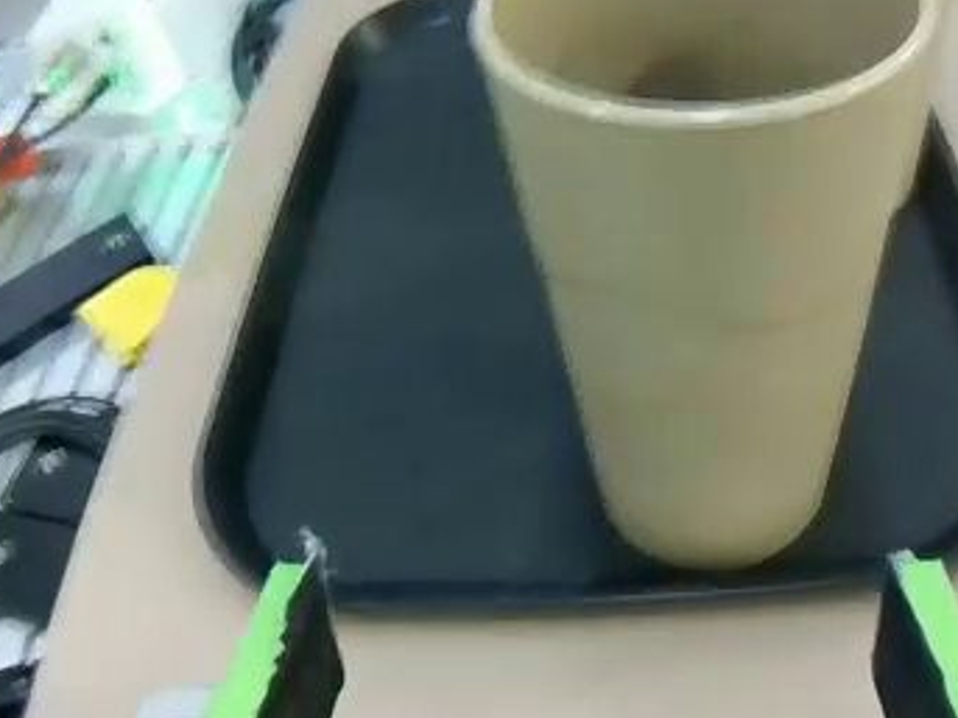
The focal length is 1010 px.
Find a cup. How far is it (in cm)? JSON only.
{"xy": [705, 57], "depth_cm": 23.2}
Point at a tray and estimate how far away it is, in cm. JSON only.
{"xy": [395, 417], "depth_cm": 32.4}
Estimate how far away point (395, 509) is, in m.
0.30
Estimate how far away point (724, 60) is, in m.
0.23
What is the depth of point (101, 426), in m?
0.51
